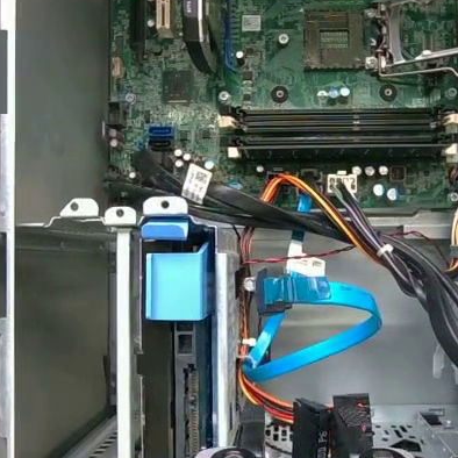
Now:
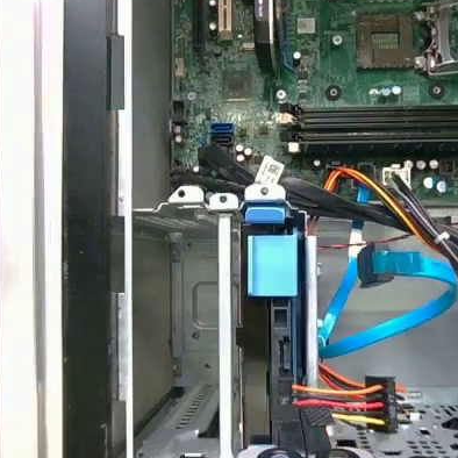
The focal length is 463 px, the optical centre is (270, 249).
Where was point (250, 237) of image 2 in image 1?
[149, 255]
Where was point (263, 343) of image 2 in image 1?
[166, 371]
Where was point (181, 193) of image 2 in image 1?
[75, 206]
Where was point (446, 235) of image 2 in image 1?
[389, 247]
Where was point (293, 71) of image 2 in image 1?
[236, 71]
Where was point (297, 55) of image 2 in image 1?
[239, 54]
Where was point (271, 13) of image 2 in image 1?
[200, 9]
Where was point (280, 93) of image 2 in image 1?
[223, 94]
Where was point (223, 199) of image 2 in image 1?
[120, 213]
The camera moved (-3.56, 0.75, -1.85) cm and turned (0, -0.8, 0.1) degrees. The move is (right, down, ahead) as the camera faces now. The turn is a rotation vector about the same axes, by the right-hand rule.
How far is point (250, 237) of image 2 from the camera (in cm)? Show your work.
Match in image 1: (149, 255)
Lens distortion: small
With the camera's turn undone = (149, 255) rotated by (0, 0.8, -0.1) degrees = (156, 255)
Parallax in x = 156 - 250 = -94 px
Pixels from centre = 156 - 270 = -114 px
Depth = (focal length * move right - pixels from centre * move ahead) / parallax = (463 * (-3.56) - (-114) * (-1.85)) / (-94) = (-1648.28 - 210.9) / (-94) = -1859.18 / (-94) = 19.8 cm
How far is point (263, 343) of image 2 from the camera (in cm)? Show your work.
Match in image 1: (166, 371)
Lens distortion: small
With the camera's turn undone = (166, 371) rotated by (0, 0.8, -0.1) degrees = (173, 371)
Parallax in x = 173 - 263 = -90 px
Pixels from centre = 173 - 270 = -97 px
Depth = (focal length * move right - pixels from centre * move ahead) / parallax = (463 * (-3.56) - (-97) * (-1.85)) / (-90) = (-1648.28 - 179.45) / (-90) = -1827.73 / (-90) = 20.3 cm
